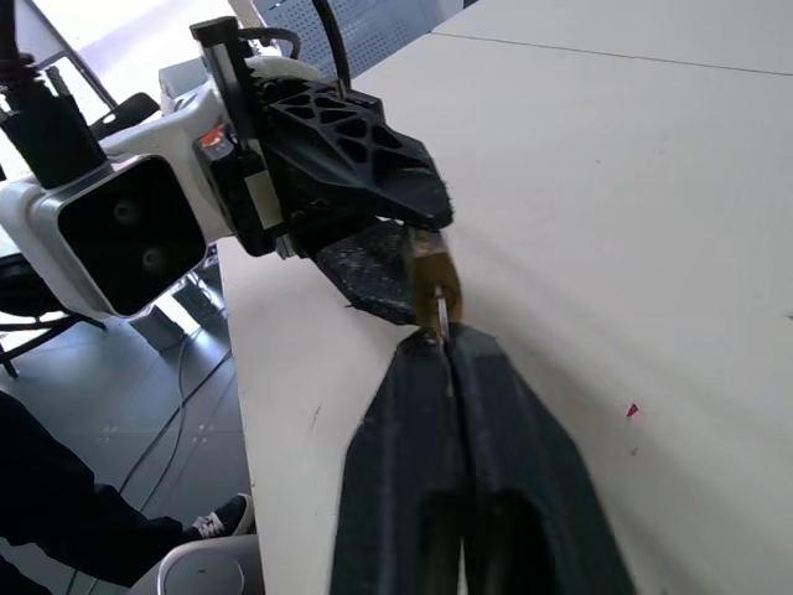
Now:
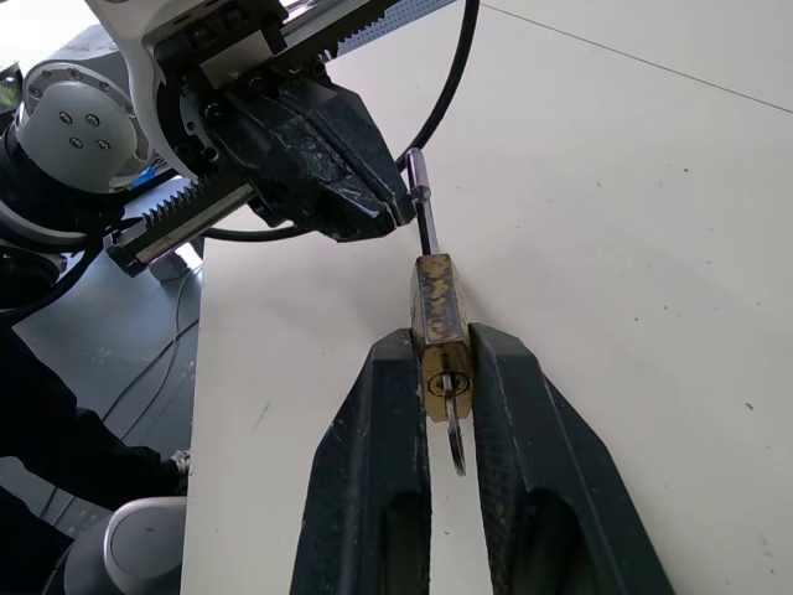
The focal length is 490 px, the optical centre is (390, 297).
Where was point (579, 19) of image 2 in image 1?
[539, 28]
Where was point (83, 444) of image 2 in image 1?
[103, 521]
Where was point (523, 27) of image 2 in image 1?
[489, 44]
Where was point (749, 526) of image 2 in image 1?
out of view
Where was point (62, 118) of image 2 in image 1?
moved
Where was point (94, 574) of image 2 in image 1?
out of view
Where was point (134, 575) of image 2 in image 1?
out of view
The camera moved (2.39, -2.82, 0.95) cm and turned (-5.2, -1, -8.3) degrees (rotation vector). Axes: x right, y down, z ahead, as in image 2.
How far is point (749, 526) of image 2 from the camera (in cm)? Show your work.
In image 1: out of view, so can't triangulate
Depth ≈ 15.3 cm
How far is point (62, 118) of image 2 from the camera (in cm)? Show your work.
In image 1: it moved, so can't triangulate
Depth ≈ 19.8 cm
